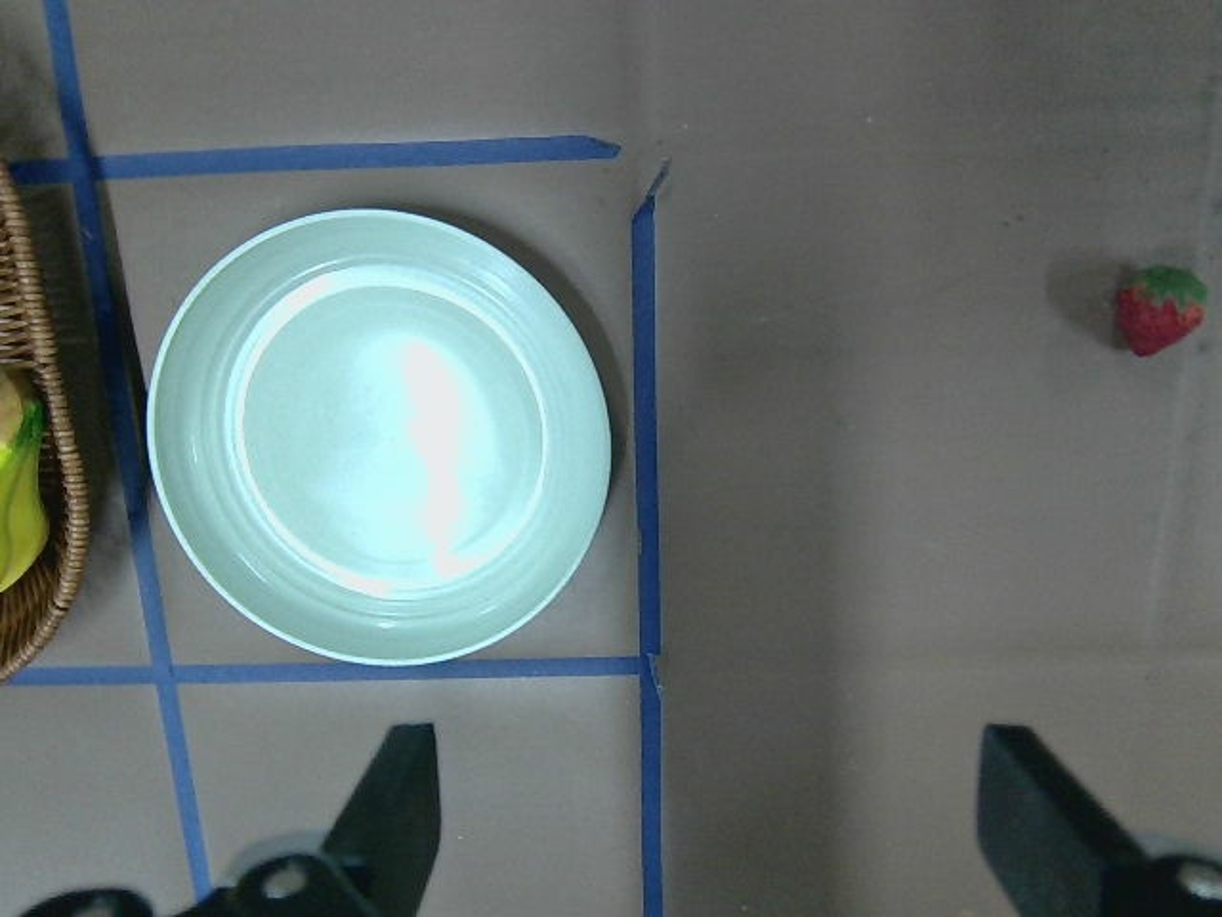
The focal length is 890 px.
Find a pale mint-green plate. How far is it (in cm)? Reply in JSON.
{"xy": [379, 440], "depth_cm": 39.1}
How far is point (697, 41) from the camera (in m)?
0.350
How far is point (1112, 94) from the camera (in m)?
0.355
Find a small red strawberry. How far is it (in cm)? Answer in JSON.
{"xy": [1159, 306], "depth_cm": 36.7}
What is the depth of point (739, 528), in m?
0.409
